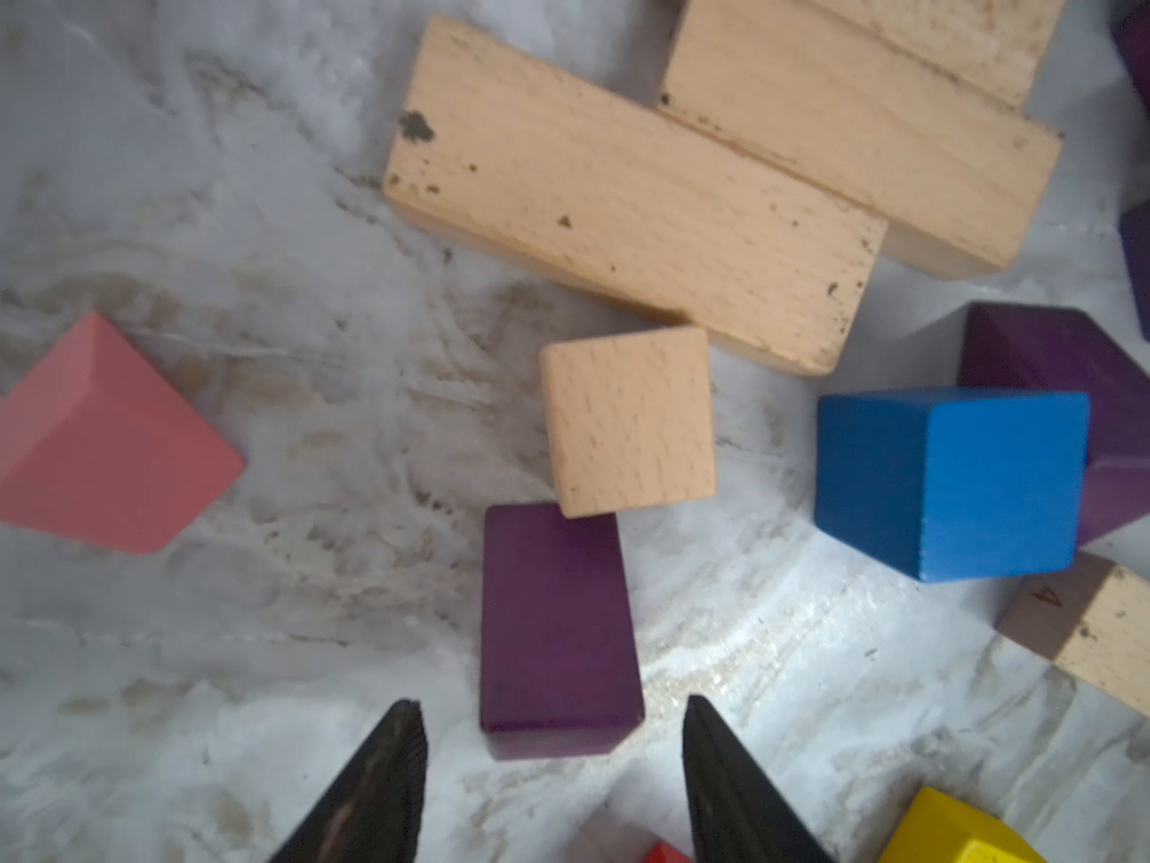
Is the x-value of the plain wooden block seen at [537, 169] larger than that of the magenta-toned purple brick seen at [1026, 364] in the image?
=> no
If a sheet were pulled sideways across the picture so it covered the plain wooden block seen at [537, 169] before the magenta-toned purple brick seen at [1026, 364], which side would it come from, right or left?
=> left
